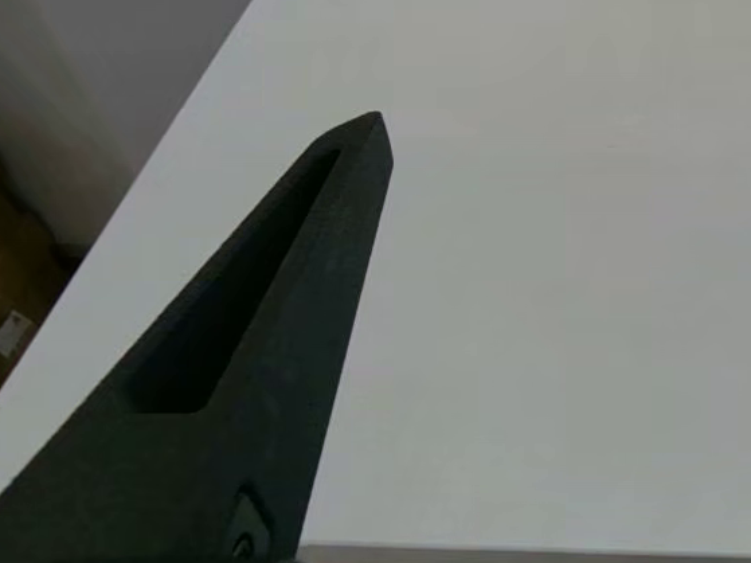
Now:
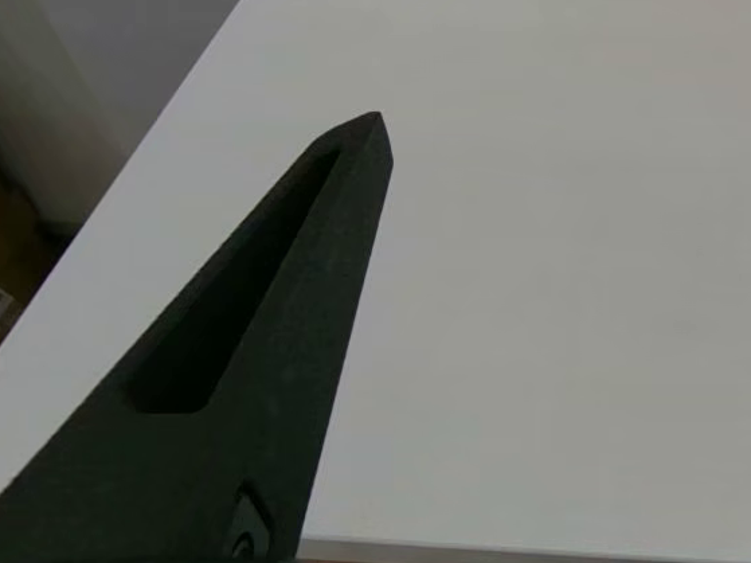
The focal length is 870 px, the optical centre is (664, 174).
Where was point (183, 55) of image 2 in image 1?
[188, 75]
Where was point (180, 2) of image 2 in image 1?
[184, 22]
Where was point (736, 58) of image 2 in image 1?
[734, 55]
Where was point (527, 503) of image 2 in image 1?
[538, 502]
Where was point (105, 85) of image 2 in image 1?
[113, 107]
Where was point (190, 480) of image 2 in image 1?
on the gripper
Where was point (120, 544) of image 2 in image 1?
on the gripper
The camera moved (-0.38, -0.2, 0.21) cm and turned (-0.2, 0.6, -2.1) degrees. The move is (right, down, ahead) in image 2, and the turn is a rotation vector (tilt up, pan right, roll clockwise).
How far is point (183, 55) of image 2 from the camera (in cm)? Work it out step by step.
Match in image 1: (188, 75)
Lens distortion: small
Corrected for the turn = (188, 75) rotated by (0.2, -0.6, 2.1) degrees = (180, 54)
Shift in x = 180 - 183 = -3 px, too small to triangulate
Depth by eye ≈ 87.5 cm
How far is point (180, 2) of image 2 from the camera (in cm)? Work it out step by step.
Match in image 1: (184, 22)
Lens distortion: small
Corrected for the turn = (184, 22) rotated by (0.2, -0.6, 2.1) degrees = (178, 0)
Shift in x = 178 - 180 = -2 px, too small to triangulate
Depth by eye ≈ 82.9 cm
